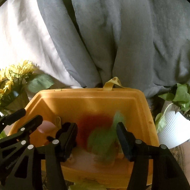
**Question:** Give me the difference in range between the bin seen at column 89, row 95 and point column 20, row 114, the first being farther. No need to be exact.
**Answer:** Around 8 cm

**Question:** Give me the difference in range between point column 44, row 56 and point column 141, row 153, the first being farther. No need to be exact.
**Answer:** Around 22 cm

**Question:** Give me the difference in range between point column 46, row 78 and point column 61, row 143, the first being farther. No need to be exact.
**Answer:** Around 20 cm

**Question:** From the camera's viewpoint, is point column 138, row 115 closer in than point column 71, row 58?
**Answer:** Yes

